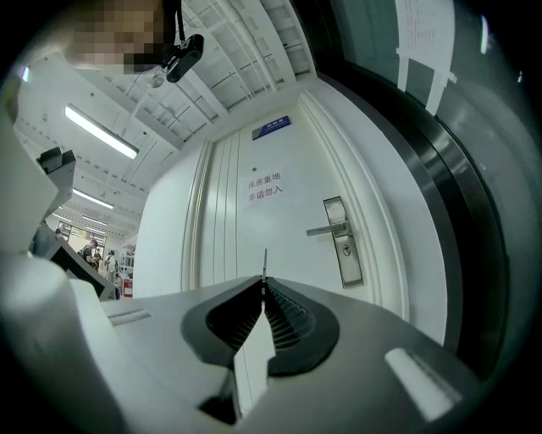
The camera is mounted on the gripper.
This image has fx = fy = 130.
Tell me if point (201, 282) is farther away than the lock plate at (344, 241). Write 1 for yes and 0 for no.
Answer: 1
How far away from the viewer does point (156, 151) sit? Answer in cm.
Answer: 156.0 centimetres
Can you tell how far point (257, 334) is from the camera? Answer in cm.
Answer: 42.2 centimetres
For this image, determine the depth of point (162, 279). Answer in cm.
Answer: 75.9 centimetres
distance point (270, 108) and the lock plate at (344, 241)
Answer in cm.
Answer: 105.7 centimetres
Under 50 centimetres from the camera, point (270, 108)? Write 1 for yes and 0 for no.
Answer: 0
